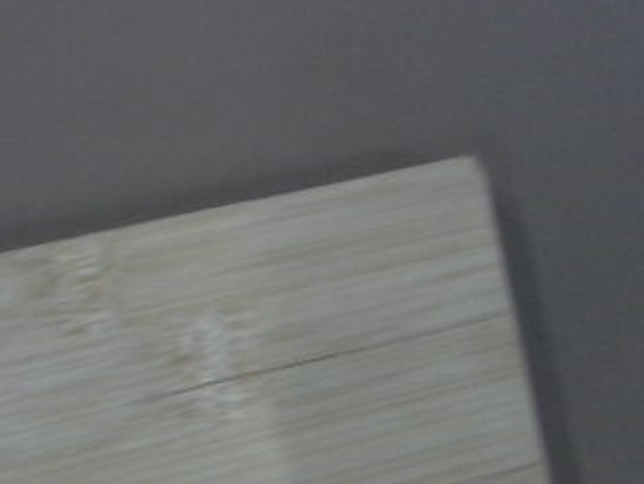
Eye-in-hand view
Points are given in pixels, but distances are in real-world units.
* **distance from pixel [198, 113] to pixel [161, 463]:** 7.6 centimetres
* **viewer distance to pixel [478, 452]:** 18.3 centimetres
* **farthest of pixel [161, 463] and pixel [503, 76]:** pixel [503, 76]
